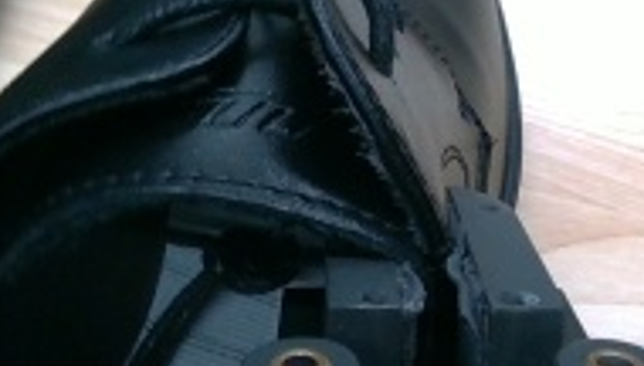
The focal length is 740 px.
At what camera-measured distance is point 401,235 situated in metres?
0.086

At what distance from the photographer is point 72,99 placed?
0.081m

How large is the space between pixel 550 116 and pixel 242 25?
0.143 metres

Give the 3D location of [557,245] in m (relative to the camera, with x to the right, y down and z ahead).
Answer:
(0.061, 0.016, 0.189)

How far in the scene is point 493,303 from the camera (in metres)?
0.075

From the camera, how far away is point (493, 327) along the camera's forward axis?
0.075m

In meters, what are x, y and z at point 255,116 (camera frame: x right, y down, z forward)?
(-0.008, -0.008, 0.087)

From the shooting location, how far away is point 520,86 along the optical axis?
0.715ft

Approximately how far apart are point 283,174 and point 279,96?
1.1cm

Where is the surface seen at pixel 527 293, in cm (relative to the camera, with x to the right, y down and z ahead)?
(2.2, 1.2, 7.7)

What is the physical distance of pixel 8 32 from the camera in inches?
9.10

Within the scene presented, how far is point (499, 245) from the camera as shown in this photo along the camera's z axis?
0.284 ft

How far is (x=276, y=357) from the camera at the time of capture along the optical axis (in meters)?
0.072

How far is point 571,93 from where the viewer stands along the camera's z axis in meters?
0.217

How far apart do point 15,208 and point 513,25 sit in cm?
18.1
